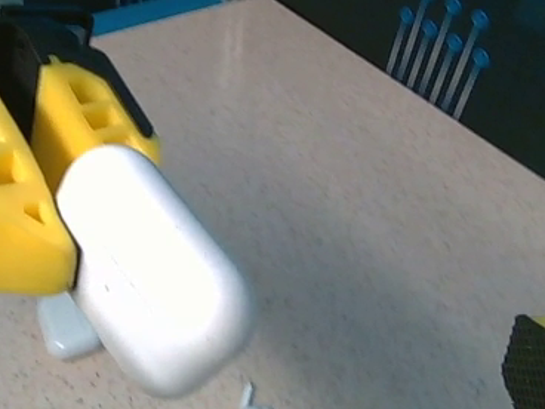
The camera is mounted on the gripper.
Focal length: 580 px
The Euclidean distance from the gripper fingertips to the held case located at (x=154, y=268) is 38 mm.
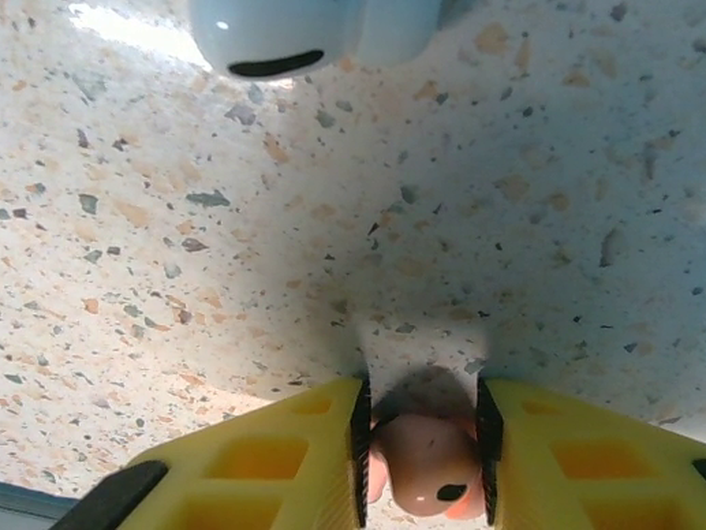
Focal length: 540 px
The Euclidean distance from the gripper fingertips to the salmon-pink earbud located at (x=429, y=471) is 11 mm.
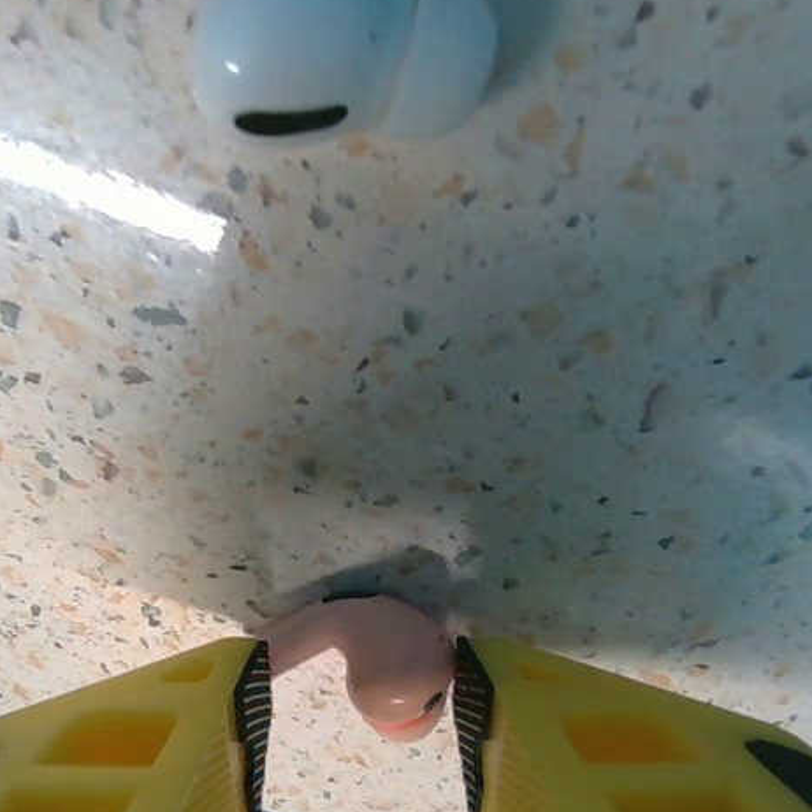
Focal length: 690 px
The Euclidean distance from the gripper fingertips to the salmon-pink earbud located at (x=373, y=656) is 6 mm.
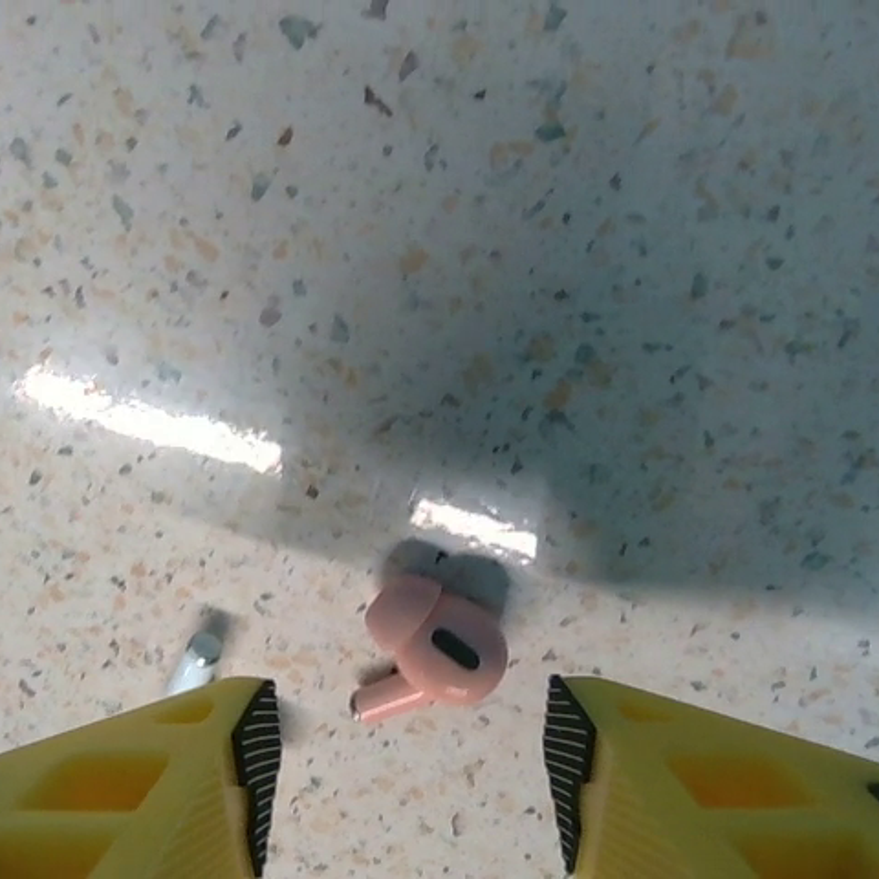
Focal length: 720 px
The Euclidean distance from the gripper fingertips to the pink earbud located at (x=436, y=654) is 14 mm.
